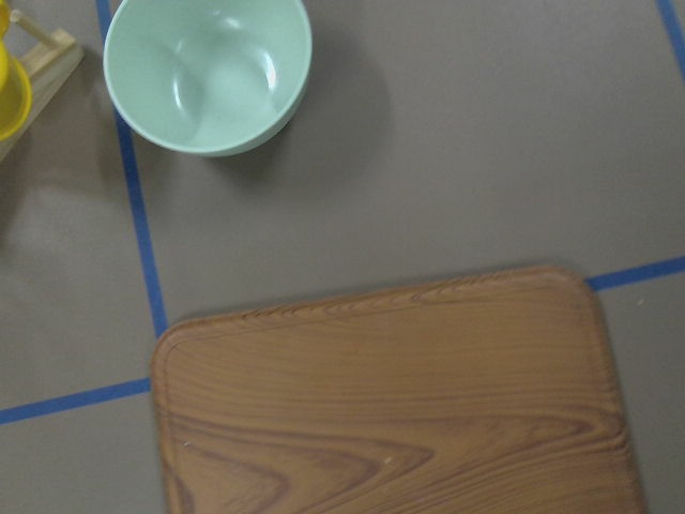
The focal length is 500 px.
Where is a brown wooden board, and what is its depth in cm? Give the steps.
Pixel: (462, 395)
Endpoints: (153, 390), (617, 390)
Size in pixels = 617 - 153 = 464 px
Real size ≈ 30.3 cm
Distance from the camera = focal length × real size / size in pixels = 500 × 30.3 / 464 = 32.7 cm
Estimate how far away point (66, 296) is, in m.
0.363
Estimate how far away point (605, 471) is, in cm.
30.8
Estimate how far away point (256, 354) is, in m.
0.333
